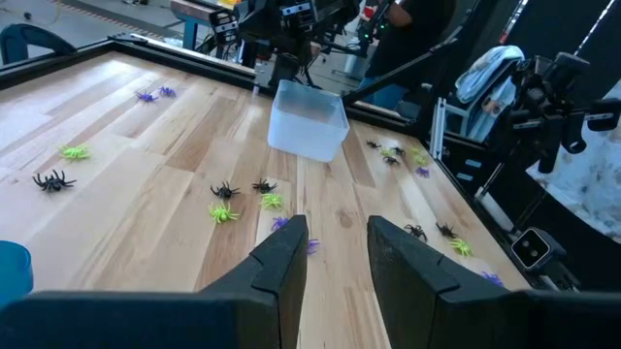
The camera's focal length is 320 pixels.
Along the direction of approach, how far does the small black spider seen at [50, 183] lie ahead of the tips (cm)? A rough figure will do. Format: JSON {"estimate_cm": 19}
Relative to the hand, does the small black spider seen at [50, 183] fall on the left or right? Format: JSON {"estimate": "left"}
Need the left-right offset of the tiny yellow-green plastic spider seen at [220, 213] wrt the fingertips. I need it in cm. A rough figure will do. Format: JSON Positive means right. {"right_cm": -11}
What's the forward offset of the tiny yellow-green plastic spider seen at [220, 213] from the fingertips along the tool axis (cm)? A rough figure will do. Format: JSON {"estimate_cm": 21}
